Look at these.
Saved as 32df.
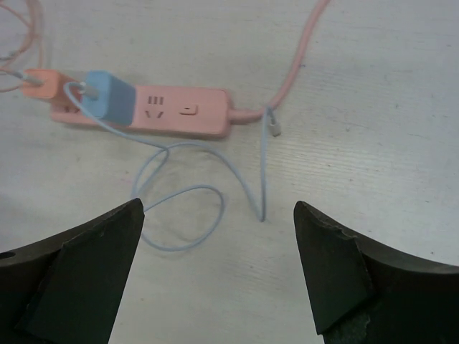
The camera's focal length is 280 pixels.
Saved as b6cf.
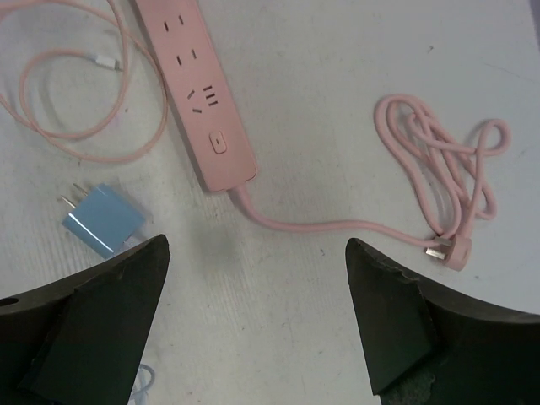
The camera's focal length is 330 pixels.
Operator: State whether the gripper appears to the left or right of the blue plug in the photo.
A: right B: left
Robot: A: right
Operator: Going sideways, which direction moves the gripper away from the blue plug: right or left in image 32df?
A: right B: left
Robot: A: right
